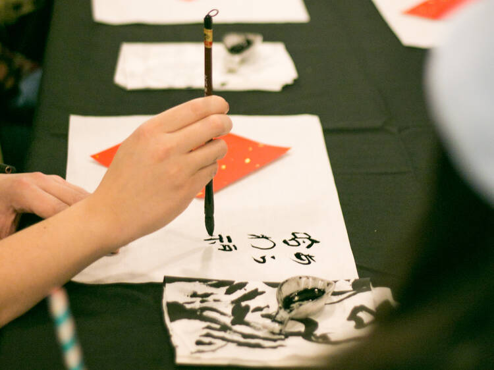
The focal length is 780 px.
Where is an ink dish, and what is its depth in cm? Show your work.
Pixel: (301, 298)
Edges: (273, 318), (332, 281)
Span in pixels = √((332 − 273)² + (318 − 281)²) = 70 px
True span ≈ 6.8 cm
Depth = focal length × true span ÷ span in pixels = 780 × 6.8 ÷ 70 = 75.8 cm
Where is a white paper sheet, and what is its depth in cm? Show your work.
Pixel: (234, 211)
Edges: (66, 178), (341, 217)
Span in pixels = √((341 − 66)² + (217 − 178)²) = 278 px
True span ≈ 31.8 cm
Depth = focal length × true span ÷ span in pixels = 780 × 31.8 ÷ 278 = 89.2 cm
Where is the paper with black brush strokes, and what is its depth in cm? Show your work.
Pixel: (251, 326)
Edges: (166, 324), (394, 304)
Span in pixels = √((394 − 166)² + (324 − 304)²) = 229 px
True span ≈ 21.9 cm
Depth = focal length × true span ÷ span in pixels = 780 × 21.9 ÷ 229 = 74.6 cm
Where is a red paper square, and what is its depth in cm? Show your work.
Pixel: (227, 165)
Edges: (93, 157), (288, 147)
Span in pixels = √((288 − 93)² + (157 − 147)²) = 195 px
True span ≈ 24.7 cm
Depth = focal length × true span ÷ span in pixels = 780 × 24.7 ÷ 195 = 98.8 cm
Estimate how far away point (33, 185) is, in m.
0.84
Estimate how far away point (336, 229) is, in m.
0.88
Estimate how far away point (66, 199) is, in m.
0.84
